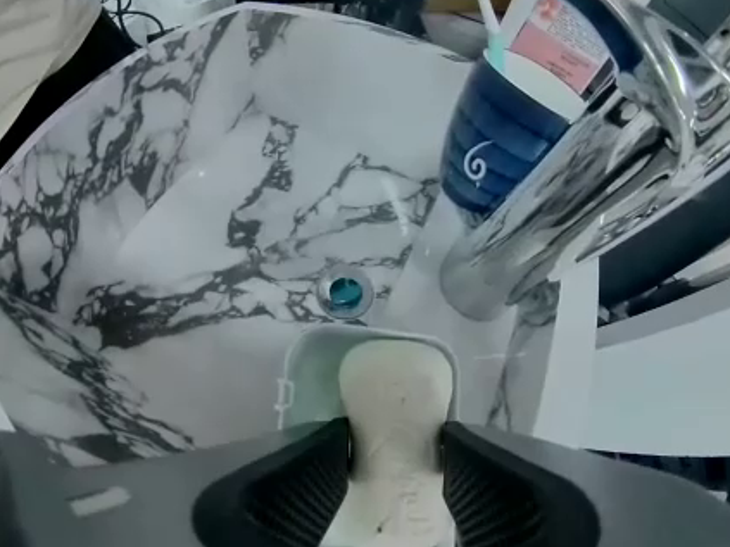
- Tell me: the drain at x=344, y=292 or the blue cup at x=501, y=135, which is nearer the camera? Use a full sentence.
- Looking at the drain at x=344, y=292 and the blue cup at x=501, y=135, what sits nearer the lens is the blue cup.
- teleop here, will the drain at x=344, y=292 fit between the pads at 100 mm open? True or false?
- True
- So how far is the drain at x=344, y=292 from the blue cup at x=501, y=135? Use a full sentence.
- The direct distance between the drain at x=344, y=292 and the blue cup at x=501, y=135 works out to 21 cm.
